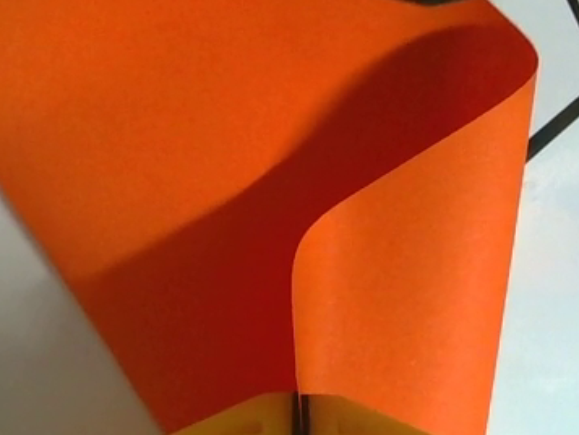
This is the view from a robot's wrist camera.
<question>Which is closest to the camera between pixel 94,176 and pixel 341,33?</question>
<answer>Pixel 94,176</answer>
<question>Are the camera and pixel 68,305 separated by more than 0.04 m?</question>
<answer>Yes</answer>
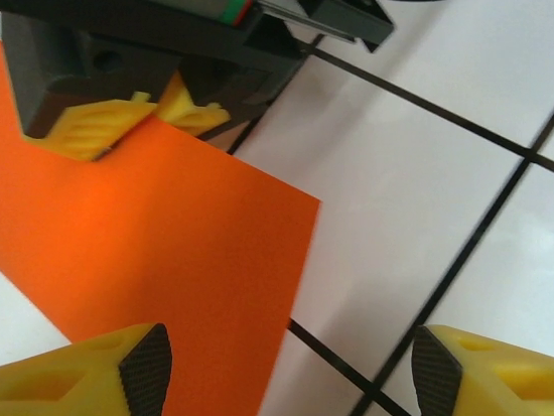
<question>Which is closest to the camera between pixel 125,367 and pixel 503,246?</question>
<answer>Pixel 125,367</answer>
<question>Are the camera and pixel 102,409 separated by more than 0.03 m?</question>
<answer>Yes</answer>
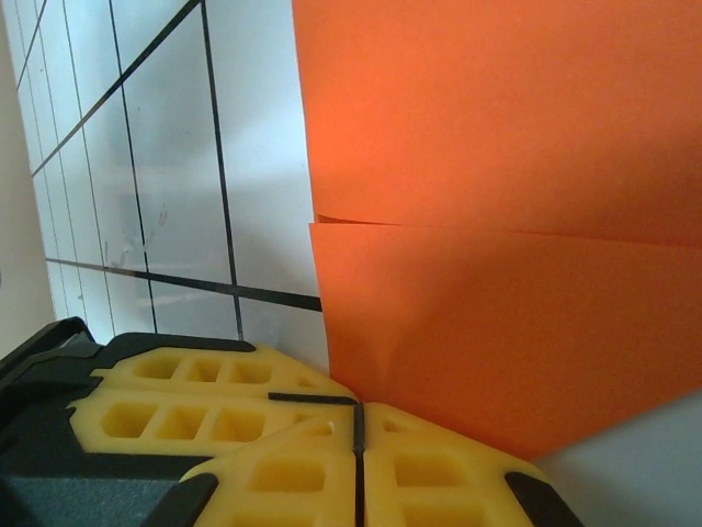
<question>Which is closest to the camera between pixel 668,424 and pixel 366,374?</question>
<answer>Pixel 668,424</answer>
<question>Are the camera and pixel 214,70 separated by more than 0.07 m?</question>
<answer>Yes</answer>
